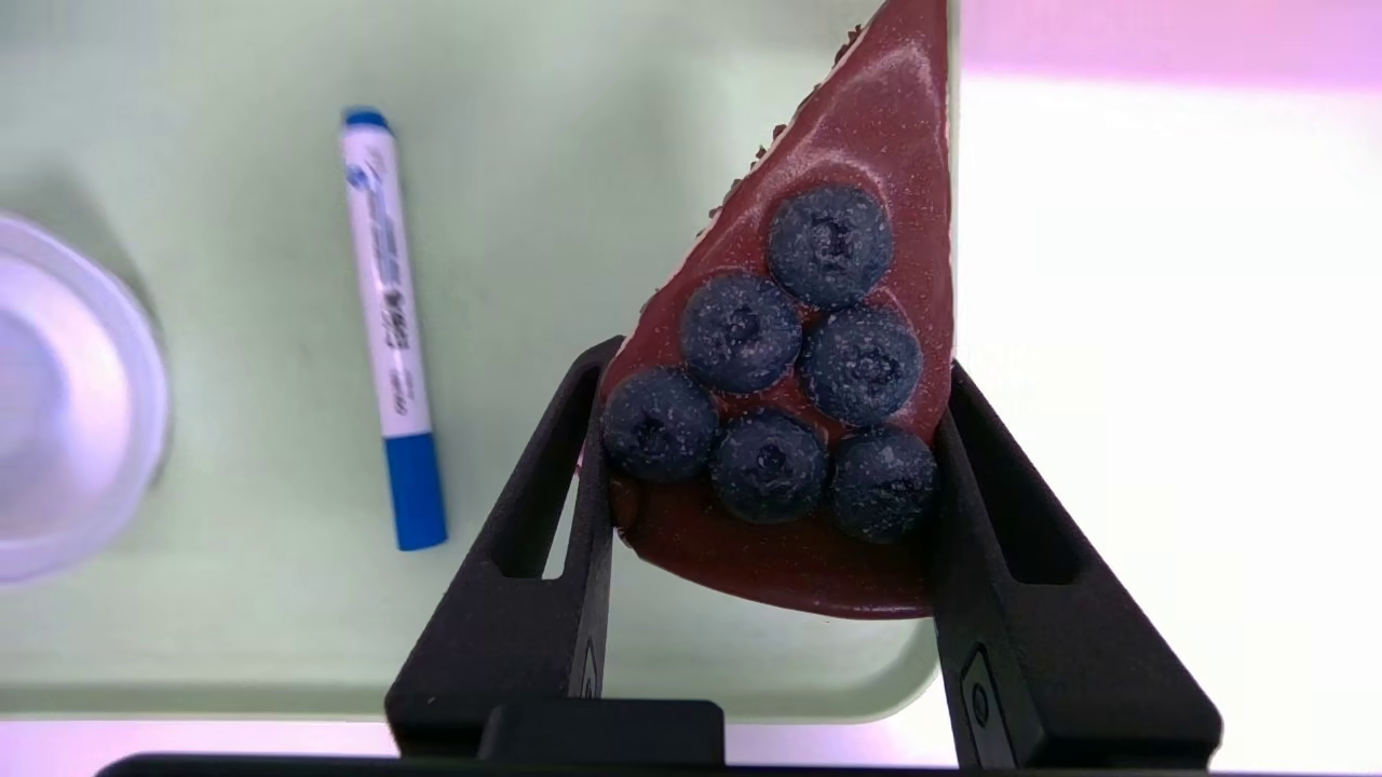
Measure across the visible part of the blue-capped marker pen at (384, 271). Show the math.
Real size: about 14.7 cm
Edge pixels: (363, 107), (422, 549)
Apparent size = sqrt((422 - 363)^2 + (549 - 107)^2) = 446 px
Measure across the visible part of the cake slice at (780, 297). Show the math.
Real size: about 4.4 cm
Edge pixels: (663, 287), (951, 313)
Apparent size = sqrt((951 - 663)^2 + (313 - 287)^2) = 289 px
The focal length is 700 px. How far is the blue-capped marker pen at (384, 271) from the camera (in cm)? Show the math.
Distance = focal length * real size / apparent size = 700 * 14.7 / 446 = 23.1 cm
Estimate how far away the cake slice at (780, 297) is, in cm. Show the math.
Distance = focal length * real size / apparent size = 700 * 4.4 / 289 = 10.7 cm
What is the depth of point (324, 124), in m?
0.243
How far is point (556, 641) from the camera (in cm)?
7.6
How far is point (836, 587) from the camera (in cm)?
11.1
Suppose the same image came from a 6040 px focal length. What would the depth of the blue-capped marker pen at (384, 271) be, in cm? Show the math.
Distance = focal length * real size / apparent size = 6040 * 14.7 / 446 = 199.1 cm
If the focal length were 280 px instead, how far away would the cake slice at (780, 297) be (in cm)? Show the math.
Distance = focal length * real size / apparent size = 280 * 4.4 / 289 = 4.3 cm
